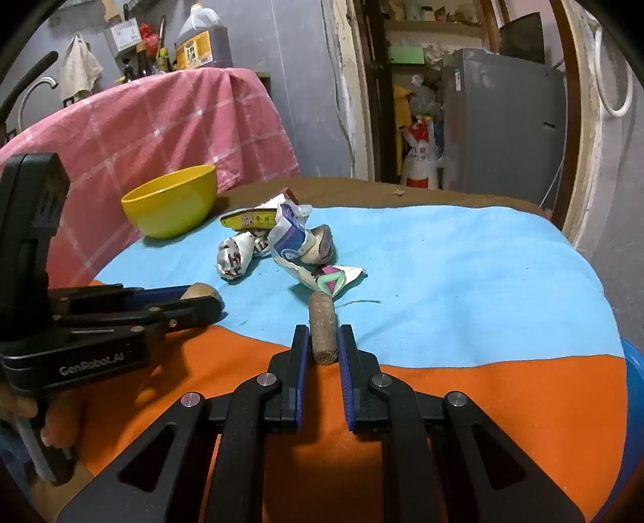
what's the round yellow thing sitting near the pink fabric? it's a yellow bowl.
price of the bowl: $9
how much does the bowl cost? $9
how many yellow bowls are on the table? there is one yellow bowl.
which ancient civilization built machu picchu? the inca built machu picchu in the 15th century.
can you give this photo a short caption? gripper reaching across a colorful tabletop
Between the spot at <322, 328> and pixel <418, 332>, how far is it? Measure in cm. Just the number. 5.0
